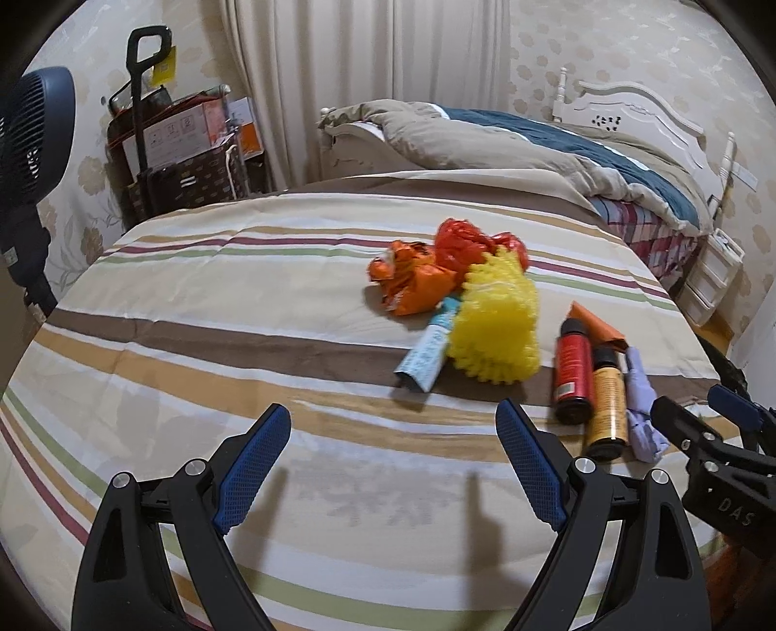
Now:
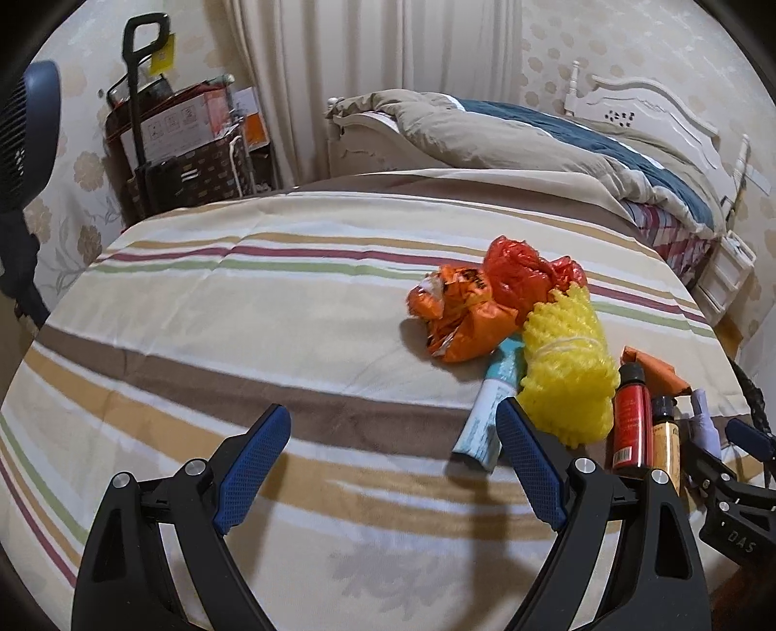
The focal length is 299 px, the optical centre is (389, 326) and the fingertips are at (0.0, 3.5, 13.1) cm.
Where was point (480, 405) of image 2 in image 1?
[420, 342]
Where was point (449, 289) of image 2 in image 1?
[398, 256]
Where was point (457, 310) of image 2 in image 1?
[404, 272]
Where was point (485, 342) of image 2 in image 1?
[426, 295]
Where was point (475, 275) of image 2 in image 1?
[422, 247]
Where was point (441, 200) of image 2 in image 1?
[410, 197]
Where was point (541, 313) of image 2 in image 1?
[473, 271]
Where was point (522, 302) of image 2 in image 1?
[462, 267]
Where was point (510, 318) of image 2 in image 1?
[447, 276]
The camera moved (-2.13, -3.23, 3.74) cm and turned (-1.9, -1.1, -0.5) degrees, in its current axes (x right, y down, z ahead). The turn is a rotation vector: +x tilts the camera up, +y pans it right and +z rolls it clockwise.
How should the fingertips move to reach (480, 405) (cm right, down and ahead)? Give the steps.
In image 1: (420, 342)
Lens distortion: small
Without the rotation = (420, 342) rotated by (1.9, 1.1, 0.5) degrees = (426, 332)
Disparity in y = 332 - 405 = -73 px
Pixels from centre = 332 - 326 = 6 px
Depth = (focal length × move down - pixels from centre × move ahead) / disparity = (299 × (-3.23) - 6 × 3.74) / (-73) = (-965.77 - 22.44) / (-73) = -988.21 / (-73) = 13.5 cm
Right of the camera ≈ 4.4 cm
Down from the camera ≈ 3.8 cm
Offset = (right, down, depth) - fingertips = (4.4, 3.8, 13.5) - (0.0, 3.5, 13.1) = (4.4, 0.3, 0.4) cm
Would the fingertips close on that exact spot? maybe
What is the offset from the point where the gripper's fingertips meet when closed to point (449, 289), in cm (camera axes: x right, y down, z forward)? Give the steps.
In image 1: (398, 256)
Lens distortion: small
Without the rotation = (398, 256) rotated by (1.9, 1.1, 0.5) degrees = (405, 246)
Disparity in x = 405 - 449 = -44 px
Pixels from centre = 405 - 389 = 16 px
Depth = (focal length × move right - pixels from centre × move ahead) / disparity = (299 × (-2.13) - 16 × 3.74) / (-44) = (-636.87 - 59.84) / (-44) = -696.71 / (-44) = 15.8 cm
Right of the camera = (x - centre x) × depth / focal length = (449 - 389) × 15.8 / 299 = 3.2 cm
Down from the camera = (y - centre y) × depth / focal length = (289 - 326) × 15.8 / 299 = -2.0 cm
Offset = (right, down, depth) - fingertips = (3.2, -2.0, 15.8) - (0.0, 3.5, 13.1) = (3.2, -5.5, 2.7) cm
Would the fingertips close on that exact spot? no
